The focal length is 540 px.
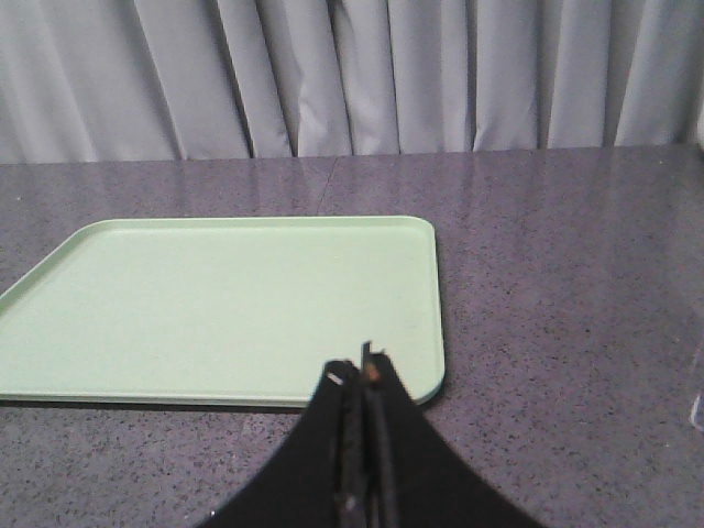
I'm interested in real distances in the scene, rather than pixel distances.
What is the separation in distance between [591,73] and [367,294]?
1.550 ft

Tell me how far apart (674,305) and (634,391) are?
114mm

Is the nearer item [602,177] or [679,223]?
[679,223]

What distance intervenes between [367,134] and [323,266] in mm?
339

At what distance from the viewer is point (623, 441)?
313mm

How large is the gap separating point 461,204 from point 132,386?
393mm

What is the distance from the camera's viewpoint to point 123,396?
0.355 metres

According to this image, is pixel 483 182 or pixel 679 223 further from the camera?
pixel 483 182

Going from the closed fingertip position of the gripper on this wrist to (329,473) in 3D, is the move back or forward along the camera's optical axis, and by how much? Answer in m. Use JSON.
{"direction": "back", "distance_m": 0.044}

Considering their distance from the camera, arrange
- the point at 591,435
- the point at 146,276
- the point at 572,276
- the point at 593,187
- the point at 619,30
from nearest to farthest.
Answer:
the point at 591,435, the point at 572,276, the point at 146,276, the point at 593,187, the point at 619,30

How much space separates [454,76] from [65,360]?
1.898ft

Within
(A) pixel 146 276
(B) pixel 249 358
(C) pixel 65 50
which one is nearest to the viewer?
(B) pixel 249 358

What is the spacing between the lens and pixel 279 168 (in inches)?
29.85

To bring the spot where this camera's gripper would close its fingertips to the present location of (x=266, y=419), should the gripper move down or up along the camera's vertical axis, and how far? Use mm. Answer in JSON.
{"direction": "down", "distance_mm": 76}

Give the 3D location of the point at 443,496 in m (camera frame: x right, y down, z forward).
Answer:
(0.012, 0.030, 0.066)

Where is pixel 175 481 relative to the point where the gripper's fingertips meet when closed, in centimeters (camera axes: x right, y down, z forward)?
(-10.2, 9.9, 19.5)

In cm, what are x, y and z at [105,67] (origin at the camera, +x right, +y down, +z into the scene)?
(-34.2, -25.8, 76.7)

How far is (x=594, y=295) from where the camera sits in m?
0.441

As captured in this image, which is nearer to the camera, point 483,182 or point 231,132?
point 483,182

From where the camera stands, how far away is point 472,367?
0.376m

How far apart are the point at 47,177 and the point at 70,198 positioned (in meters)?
0.116

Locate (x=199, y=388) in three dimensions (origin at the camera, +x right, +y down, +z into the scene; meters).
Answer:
(-0.102, 0.094, 0.371)

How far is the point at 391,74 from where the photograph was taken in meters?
0.737

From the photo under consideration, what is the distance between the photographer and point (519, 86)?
0.725 metres

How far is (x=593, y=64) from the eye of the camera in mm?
703

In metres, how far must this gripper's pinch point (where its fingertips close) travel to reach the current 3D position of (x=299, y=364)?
0.277

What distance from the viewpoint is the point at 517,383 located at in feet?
1.181
